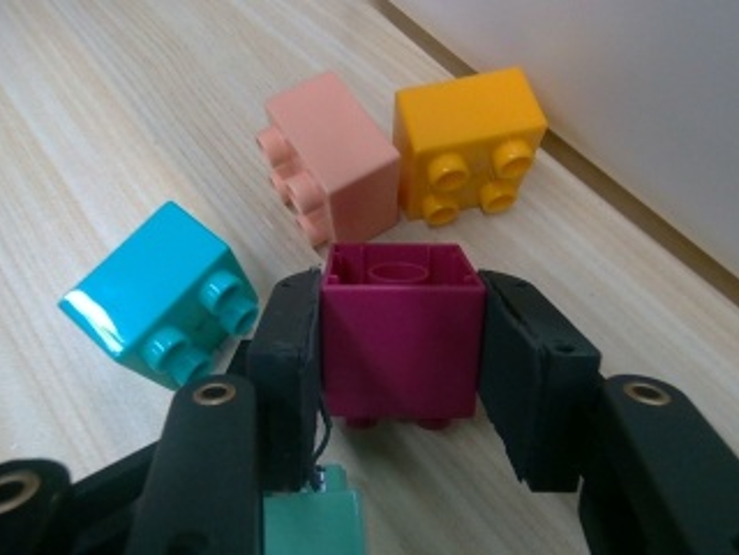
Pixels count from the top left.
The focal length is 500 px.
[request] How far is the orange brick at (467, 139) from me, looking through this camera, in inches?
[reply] 4.5in
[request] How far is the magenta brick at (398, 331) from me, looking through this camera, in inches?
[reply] 3.6in
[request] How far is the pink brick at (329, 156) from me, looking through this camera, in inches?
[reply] 4.4in
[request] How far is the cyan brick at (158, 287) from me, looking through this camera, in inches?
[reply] 4.0in
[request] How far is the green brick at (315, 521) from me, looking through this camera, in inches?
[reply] 2.9in
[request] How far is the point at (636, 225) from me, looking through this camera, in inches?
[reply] 5.5in
